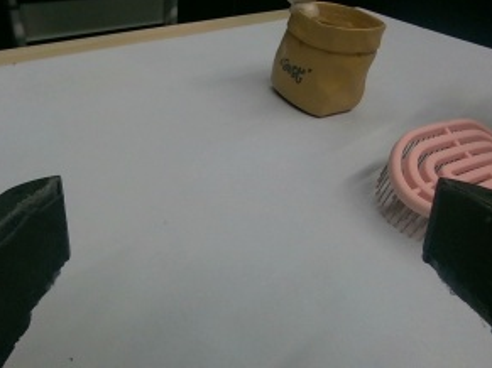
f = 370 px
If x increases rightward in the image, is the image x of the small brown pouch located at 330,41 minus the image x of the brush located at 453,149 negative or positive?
negative
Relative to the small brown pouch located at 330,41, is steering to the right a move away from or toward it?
toward
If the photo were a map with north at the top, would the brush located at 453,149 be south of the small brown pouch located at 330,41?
yes
